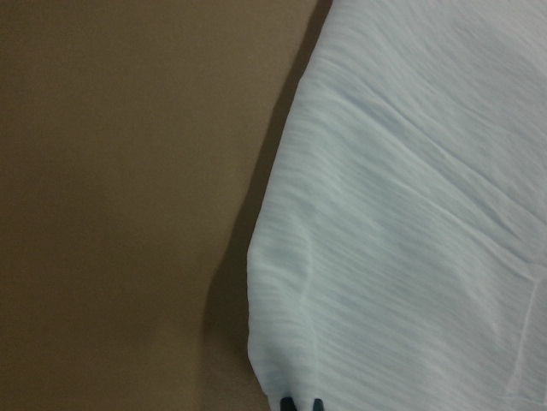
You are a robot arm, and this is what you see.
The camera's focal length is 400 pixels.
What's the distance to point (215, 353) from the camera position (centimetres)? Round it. About 16cm from the camera.
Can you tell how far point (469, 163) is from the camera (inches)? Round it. It's about 8in away.
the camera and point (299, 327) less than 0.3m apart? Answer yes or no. yes
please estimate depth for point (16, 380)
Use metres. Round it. Roughly 0.14m from the viewpoint.
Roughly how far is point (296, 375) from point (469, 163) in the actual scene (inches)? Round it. approx 5in
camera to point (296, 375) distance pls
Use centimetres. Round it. It's about 15cm away.
